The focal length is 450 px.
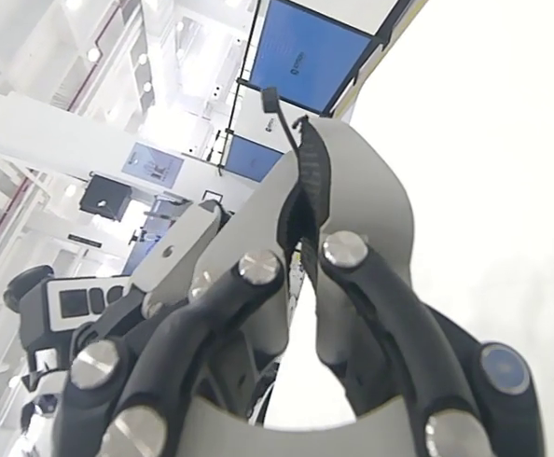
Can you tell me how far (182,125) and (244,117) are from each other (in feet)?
10.693

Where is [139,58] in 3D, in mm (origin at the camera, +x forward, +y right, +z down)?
(7421, -2438, -3137)

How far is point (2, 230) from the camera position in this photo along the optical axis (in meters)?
6.745

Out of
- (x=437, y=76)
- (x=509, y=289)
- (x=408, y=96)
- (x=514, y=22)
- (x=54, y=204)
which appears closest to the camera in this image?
(x=509, y=289)

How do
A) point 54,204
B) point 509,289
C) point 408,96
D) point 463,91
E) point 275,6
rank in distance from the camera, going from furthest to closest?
point 54,204 > point 275,6 > point 408,96 > point 463,91 > point 509,289

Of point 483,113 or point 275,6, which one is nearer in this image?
point 483,113

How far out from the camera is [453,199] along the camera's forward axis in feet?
1.006

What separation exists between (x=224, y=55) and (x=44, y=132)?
357.9 centimetres

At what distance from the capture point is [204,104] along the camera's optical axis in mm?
7434

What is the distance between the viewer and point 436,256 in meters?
0.311

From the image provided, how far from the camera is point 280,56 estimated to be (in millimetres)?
3508

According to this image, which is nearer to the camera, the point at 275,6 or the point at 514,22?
the point at 514,22

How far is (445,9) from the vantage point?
1.430ft

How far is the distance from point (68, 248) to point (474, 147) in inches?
298.69

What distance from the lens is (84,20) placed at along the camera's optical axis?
6778mm

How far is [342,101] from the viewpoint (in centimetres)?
374.1

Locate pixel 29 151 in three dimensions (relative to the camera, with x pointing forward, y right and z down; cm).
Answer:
(507.2, -287.2, -95.1)

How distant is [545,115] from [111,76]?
8.053 metres

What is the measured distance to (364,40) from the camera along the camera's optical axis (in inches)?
120.39

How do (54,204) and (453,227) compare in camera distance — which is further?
(54,204)

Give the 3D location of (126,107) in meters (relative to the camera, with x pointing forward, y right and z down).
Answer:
(7.423, -2.606, -2.200)

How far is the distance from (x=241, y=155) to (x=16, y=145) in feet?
8.649

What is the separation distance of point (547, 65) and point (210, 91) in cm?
770.3
